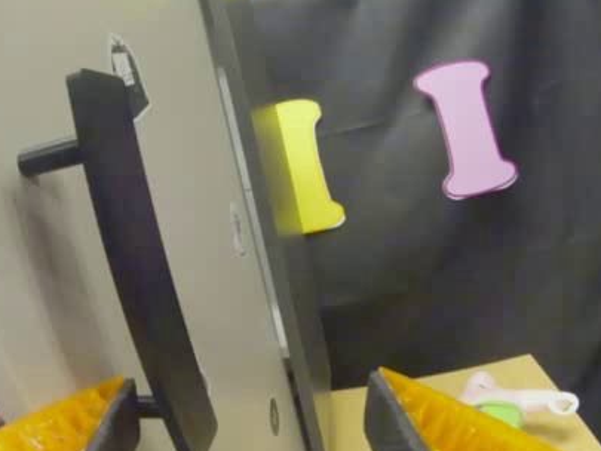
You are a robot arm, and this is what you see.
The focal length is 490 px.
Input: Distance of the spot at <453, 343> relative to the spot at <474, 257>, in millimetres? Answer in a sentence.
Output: The 3D distance between the spot at <474, 257> and the spot at <453, 343> comes to 145mm.
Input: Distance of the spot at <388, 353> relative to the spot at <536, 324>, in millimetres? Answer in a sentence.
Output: The 3D distance between the spot at <536, 324> and the spot at <388, 353> comes to 223mm.
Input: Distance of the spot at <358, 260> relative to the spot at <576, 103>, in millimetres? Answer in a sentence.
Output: The 3D distance between the spot at <576, 103> and the spot at <358, 260> comes to 396mm.
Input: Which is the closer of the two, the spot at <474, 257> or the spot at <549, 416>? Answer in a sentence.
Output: Comparing how far the spot at <474, 257> and the spot at <549, 416> are from the camera, the nearer is the spot at <549, 416>.
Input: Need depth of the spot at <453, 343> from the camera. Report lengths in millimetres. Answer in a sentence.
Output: The distance from the camera to the spot at <453, 343> is 646mm.
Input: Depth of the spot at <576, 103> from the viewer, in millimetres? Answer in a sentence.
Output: The distance between the lens and the spot at <576, 103> is 559mm.
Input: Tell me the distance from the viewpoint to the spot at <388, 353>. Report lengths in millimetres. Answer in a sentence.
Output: The spot at <388, 353> sits 665mm from the camera.
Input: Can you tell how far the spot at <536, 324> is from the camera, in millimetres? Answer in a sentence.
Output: In this image, the depth of the spot at <536, 324> is roughly 618mm.
